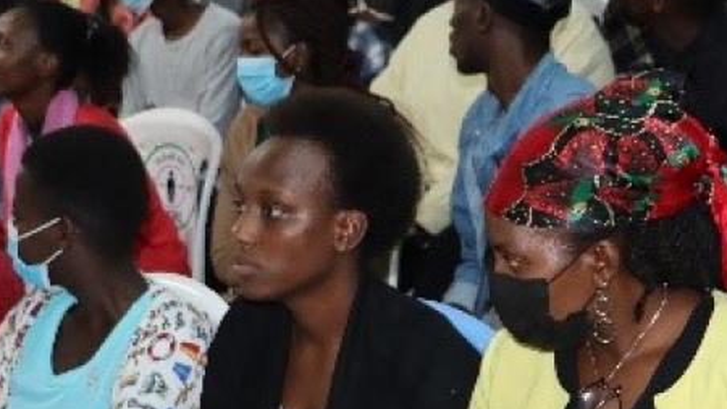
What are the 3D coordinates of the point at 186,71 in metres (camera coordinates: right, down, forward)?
(-0.47, -0.35, 5.01)

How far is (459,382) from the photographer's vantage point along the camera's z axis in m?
2.33

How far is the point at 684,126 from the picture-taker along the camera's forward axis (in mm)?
2026

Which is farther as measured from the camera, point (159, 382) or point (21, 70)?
point (21, 70)

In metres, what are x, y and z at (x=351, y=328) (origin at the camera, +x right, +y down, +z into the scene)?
(-0.02, 0.16, 2.39)

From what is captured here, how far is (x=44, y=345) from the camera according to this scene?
2732 millimetres

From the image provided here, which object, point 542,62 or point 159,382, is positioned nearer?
point 159,382

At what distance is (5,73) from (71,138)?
1128 mm

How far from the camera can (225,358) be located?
2.46 m

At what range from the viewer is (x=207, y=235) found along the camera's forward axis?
4115 mm

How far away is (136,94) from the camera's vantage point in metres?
5.08

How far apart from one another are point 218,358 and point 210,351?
0.07 ft

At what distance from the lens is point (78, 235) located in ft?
8.94

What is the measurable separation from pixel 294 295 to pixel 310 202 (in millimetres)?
119

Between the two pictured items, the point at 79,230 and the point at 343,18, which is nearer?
the point at 79,230

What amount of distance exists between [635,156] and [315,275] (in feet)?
1.80

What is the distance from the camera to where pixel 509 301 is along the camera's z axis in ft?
6.67

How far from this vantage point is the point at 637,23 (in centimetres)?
434

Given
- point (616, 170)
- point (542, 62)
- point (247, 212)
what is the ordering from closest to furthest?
point (616, 170) → point (247, 212) → point (542, 62)

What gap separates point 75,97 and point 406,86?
2.48 ft

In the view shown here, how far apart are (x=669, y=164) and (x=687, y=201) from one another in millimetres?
58

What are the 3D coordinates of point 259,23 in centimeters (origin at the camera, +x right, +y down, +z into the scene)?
(-22, -38, 393)

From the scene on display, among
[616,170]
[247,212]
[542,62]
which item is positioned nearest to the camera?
[616,170]
